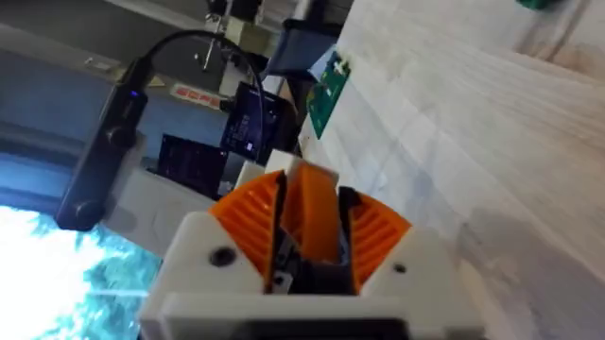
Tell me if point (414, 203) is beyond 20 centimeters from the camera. Yes
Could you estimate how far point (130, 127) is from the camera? 29 centimeters
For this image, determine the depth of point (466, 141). 32 centimeters
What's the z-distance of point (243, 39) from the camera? 238 centimeters
